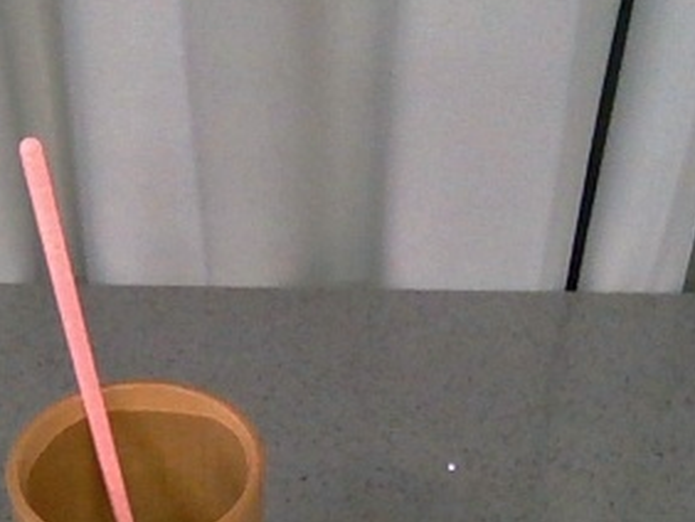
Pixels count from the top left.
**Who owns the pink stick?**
I can't tell from the photo who owns the pink stick.

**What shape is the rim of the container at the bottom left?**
The rim is round, looking like an oval from this angle.

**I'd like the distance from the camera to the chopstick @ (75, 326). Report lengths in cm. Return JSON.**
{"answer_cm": 32.2}

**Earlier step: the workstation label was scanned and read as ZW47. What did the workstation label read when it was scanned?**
ZW47

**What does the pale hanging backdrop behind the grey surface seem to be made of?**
Fabric, like a curtain

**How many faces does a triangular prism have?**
A triangular prism has five faces.

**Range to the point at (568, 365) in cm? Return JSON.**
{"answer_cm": 57.9}

